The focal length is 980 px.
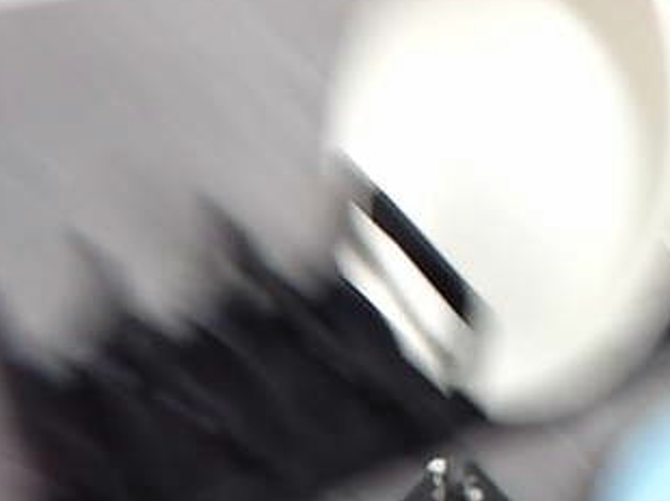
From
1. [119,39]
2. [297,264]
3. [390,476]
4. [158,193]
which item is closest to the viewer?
[390,476]

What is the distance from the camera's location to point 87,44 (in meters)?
0.734

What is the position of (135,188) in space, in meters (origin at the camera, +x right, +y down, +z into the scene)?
(-0.116, -0.036, 0.599)

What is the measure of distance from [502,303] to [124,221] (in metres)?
0.243

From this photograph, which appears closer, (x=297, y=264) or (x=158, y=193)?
(x=297, y=264)

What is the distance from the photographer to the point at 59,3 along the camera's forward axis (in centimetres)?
78.2

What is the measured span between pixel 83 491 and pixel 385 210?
173 mm

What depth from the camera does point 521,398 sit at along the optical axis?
397 mm

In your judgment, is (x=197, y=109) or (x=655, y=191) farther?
(x=197, y=109)

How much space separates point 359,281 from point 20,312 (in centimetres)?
17.1

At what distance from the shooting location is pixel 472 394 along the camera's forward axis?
0.409 metres

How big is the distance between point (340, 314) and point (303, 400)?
5.7 centimetres

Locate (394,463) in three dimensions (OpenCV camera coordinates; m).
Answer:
(0.024, 0.088, 0.402)

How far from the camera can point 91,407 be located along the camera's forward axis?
424 millimetres

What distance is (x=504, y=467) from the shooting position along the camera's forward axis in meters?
0.423

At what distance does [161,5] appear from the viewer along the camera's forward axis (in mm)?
781

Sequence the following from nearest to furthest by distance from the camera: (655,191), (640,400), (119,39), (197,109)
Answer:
1. (655,191)
2. (640,400)
3. (197,109)
4. (119,39)

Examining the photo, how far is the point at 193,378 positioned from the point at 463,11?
0.208 m

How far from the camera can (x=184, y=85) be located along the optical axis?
27.29 inches

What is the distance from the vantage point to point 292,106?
0.672 metres

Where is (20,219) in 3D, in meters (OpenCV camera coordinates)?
(-0.173, -0.017, 0.575)

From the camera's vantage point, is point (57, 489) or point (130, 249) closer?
point (57, 489)

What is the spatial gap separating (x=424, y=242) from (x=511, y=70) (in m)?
0.091
